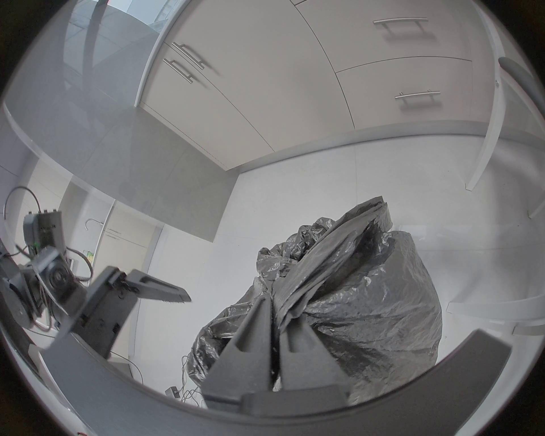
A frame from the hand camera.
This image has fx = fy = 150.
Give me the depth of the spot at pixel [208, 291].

72.1 centimetres

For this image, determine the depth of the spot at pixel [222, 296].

64.9 centimetres

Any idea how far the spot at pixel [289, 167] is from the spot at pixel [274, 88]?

39.7 centimetres

